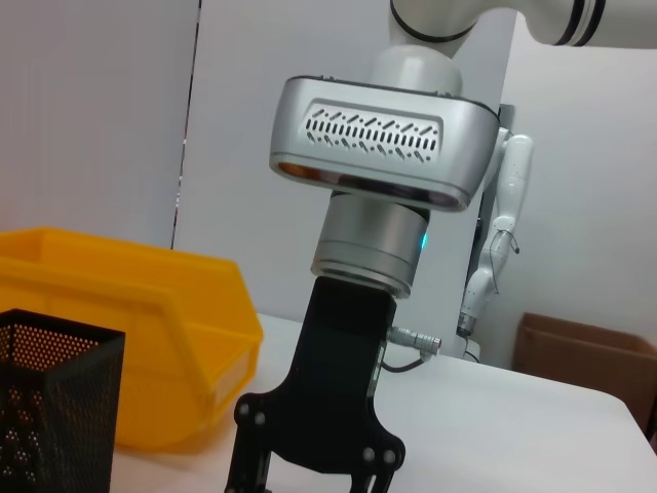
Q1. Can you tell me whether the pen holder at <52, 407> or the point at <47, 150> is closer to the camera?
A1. the pen holder at <52, 407>

